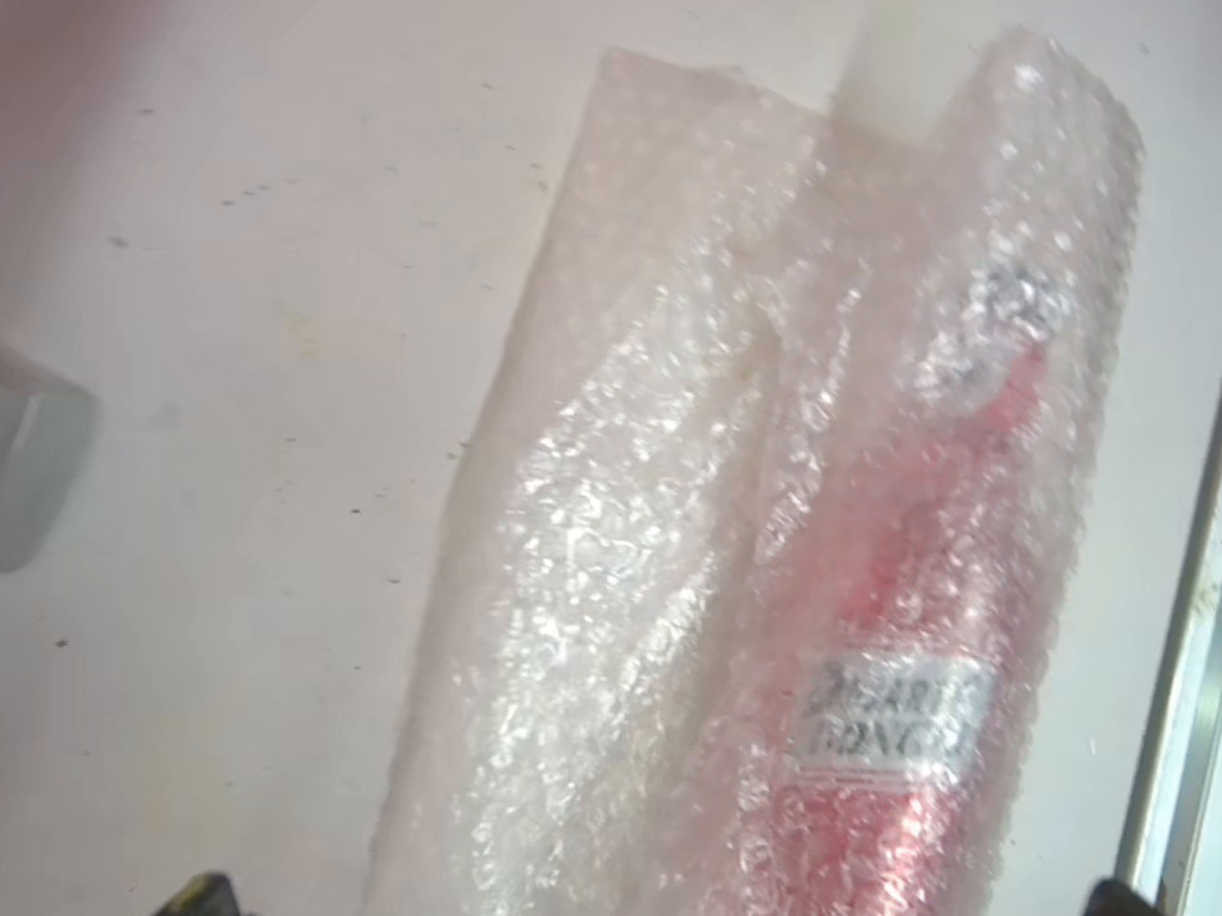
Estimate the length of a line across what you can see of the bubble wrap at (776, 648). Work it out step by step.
Physical span ≈ 16.2 cm
Opposite edges: (440, 566), (1031, 711)
Span in pixels = √((1031 - 440)² + (711 - 566)²) = 609 px
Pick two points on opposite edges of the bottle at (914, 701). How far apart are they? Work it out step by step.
Physical span ≈ 6.4 cm
Opposite edges: (758, 664), (1015, 725)
Span in pixels = √((1015 - 758)² + (725 - 664)²) = 264 px
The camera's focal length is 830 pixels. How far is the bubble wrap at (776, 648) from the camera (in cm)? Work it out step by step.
Distance from the camera = focal length × physical span / span in pixels = 830 × 16.2 / 609 = 22.1 cm
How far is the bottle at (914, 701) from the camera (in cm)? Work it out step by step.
Distance from the camera = focal length × physical span / span in pixels = 830 × 6.4 / 264 = 20.1 cm
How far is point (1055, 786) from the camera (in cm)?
25.9
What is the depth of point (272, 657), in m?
0.23
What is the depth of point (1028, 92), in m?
0.22
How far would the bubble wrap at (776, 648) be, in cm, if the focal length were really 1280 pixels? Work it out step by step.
Distance from the camera = focal length × physical span / span in pixels = 1280 × 16.2 / 609 = 34.0 cm
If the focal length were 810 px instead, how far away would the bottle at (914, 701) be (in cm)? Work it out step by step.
Distance from the camera = focal length × physical span / span in pixels = 810 × 6.4 / 264 = 19.6 cm
